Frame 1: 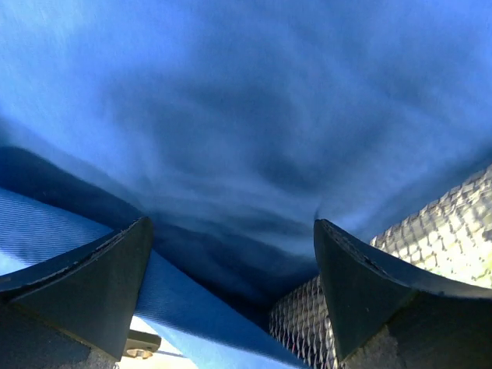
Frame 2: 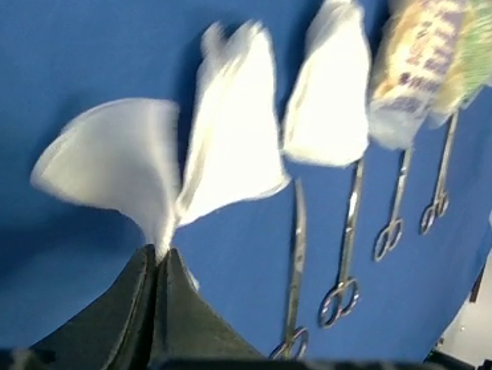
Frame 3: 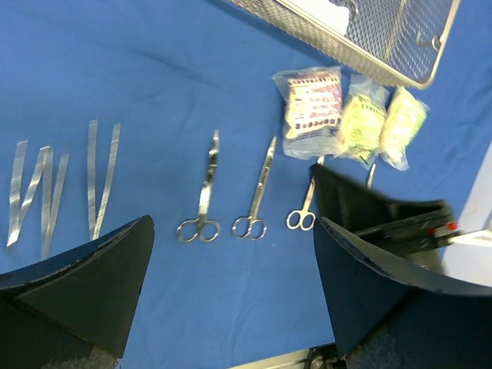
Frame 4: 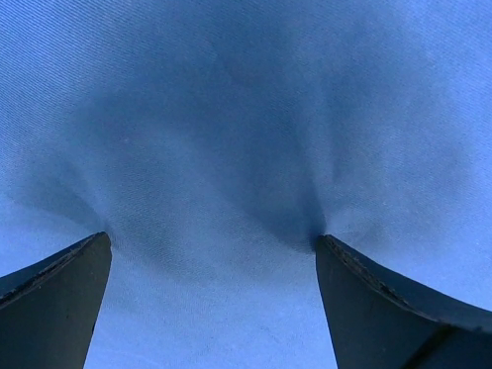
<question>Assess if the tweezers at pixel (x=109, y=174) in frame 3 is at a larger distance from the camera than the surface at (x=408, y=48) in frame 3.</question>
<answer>no</answer>
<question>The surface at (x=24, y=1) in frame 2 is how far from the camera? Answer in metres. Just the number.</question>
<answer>0.125</answer>
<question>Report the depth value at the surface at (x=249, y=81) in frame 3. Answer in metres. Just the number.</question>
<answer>0.343</answer>
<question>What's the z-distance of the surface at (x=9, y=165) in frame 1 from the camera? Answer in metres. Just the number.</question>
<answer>0.139</answer>
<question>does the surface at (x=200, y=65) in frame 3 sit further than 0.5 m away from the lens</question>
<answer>no</answer>
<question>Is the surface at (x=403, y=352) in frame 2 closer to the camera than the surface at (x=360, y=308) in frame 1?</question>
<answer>no</answer>
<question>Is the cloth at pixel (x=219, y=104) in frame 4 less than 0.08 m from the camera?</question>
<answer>no</answer>
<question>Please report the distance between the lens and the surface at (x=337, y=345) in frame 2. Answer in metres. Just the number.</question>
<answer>0.404</answer>
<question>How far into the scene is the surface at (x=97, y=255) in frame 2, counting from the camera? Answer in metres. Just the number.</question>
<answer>0.168</answer>
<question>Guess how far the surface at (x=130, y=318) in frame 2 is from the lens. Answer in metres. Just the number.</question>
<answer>0.090</answer>
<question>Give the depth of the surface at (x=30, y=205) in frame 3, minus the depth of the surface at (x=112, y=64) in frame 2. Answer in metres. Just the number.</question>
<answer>0.112</answer>
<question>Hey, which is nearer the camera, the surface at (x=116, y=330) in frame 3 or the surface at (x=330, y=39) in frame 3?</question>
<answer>surface at (x=116, y=330) in frame 3</answer>
